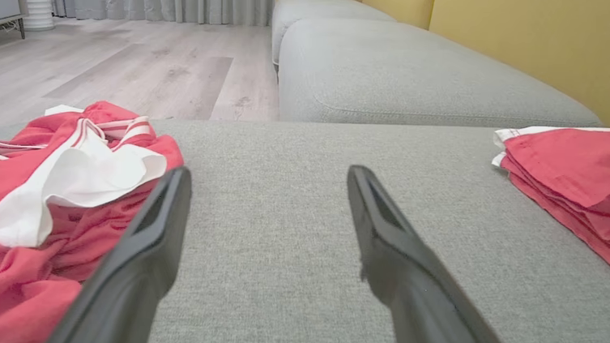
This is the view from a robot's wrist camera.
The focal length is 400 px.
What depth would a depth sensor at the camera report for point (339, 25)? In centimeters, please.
133.6 centimeters
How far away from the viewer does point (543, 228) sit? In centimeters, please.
31.2 centimeters
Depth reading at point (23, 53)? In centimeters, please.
214.2 centimeters
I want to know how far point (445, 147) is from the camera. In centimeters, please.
43.4 centimeters
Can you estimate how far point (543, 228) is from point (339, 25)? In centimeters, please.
115.9 centimeters
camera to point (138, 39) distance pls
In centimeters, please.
270.6 centimeters
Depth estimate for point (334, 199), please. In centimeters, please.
32.3 centimeters
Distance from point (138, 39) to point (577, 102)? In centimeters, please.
269.2 centimeters
